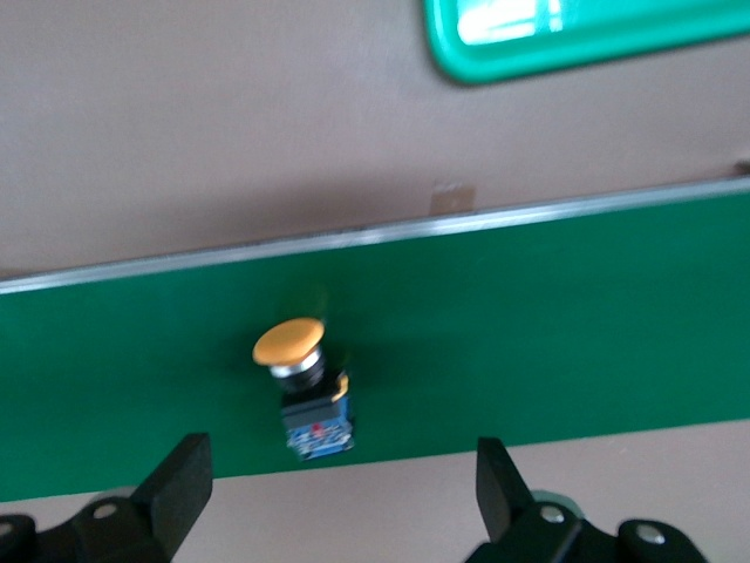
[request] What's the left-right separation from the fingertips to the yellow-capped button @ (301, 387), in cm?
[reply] 3.0 centimetres to the left
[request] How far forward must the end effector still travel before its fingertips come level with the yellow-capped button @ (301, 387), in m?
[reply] 0.086 metres
